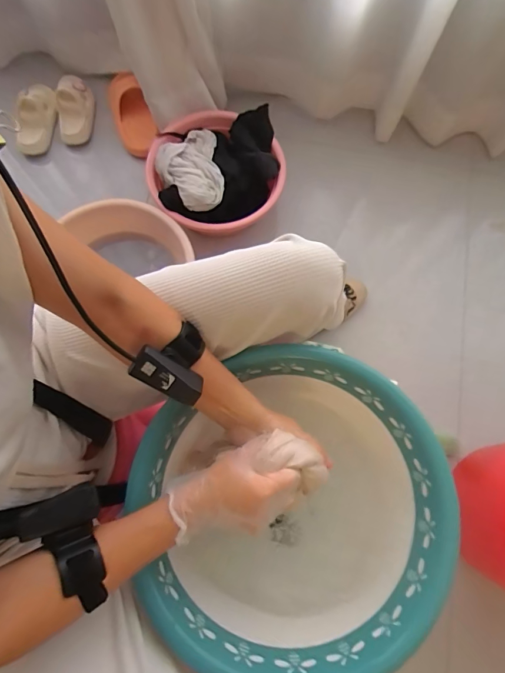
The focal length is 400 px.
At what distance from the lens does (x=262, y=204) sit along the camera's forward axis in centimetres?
86.1

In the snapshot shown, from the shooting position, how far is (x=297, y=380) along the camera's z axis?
0.549 m

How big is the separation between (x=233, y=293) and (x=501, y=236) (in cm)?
98.2

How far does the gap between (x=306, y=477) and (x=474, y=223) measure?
3.163 ft

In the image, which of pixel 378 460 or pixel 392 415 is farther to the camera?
pixel 378 460

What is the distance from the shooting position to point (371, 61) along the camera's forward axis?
90.1cm

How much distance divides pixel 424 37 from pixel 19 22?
94.1 cm

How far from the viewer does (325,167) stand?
1057 mm

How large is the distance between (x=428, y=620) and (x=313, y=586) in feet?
0.495

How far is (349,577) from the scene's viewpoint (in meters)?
0.533

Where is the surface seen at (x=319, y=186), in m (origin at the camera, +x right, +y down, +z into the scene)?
(0.181, -0.404, 1.071)

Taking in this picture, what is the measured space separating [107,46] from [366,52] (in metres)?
0.610

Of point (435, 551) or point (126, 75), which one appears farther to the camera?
point (126, 75)

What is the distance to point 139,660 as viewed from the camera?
0.391 m

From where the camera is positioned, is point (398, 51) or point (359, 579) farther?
point (398, 51)

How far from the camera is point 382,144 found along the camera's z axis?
104.9 cm

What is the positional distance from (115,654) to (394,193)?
1.112m

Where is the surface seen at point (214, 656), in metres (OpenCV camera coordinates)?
(-0.040, 0.334, 0.416)

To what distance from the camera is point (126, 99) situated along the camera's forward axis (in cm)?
99.0

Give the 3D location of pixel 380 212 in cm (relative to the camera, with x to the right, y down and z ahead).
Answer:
(34.8, -33.9, 108.5)

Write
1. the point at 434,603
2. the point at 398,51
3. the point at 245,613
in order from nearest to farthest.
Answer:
the point at 434,603
the point at 245,613
the point at 398,51

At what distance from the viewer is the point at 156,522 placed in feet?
1.292

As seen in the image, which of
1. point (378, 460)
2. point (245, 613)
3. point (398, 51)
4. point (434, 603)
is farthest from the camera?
point (398, 51)
